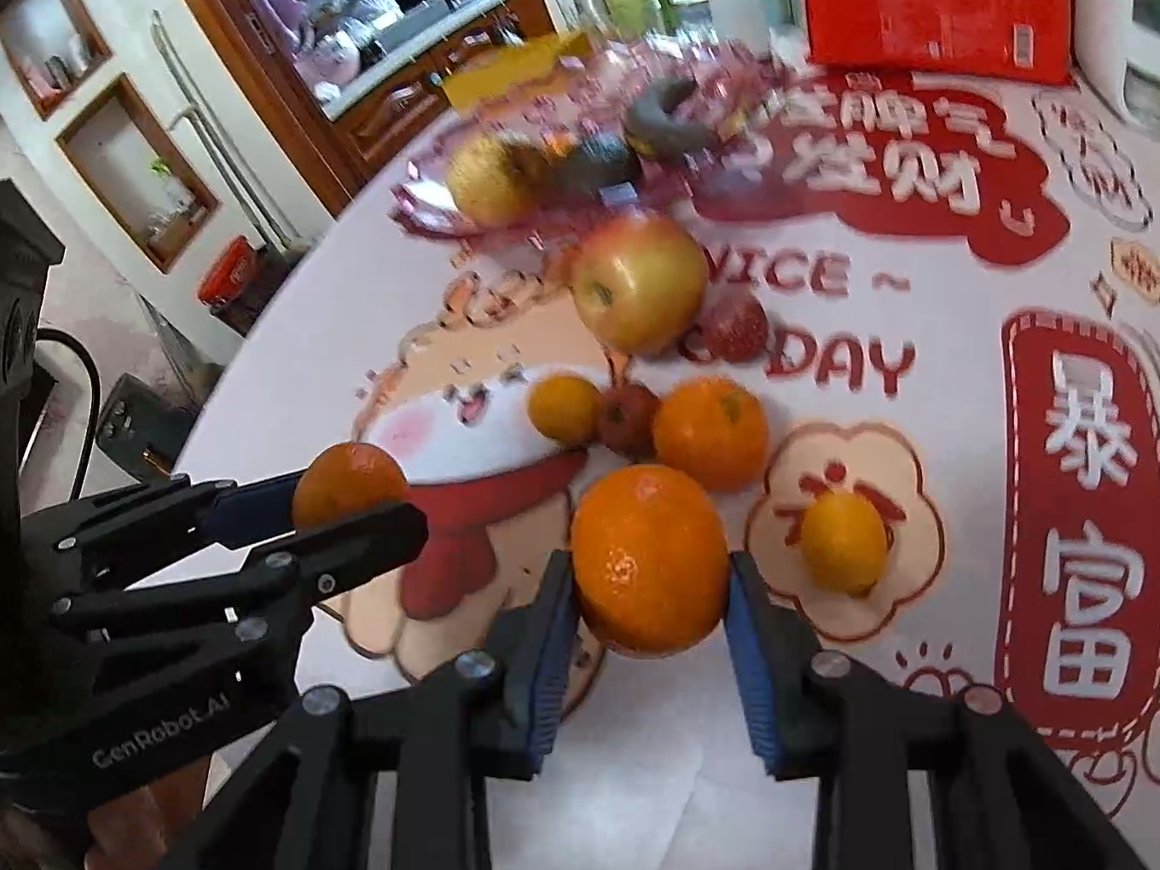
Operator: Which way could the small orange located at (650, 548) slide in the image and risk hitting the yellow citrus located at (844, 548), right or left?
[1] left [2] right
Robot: 2
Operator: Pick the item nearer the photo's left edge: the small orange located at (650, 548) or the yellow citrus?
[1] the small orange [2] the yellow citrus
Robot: 1
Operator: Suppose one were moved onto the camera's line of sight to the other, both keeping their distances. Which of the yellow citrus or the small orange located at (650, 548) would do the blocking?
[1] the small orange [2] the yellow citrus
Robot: 1
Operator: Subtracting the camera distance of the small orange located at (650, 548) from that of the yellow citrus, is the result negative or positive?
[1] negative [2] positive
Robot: 2
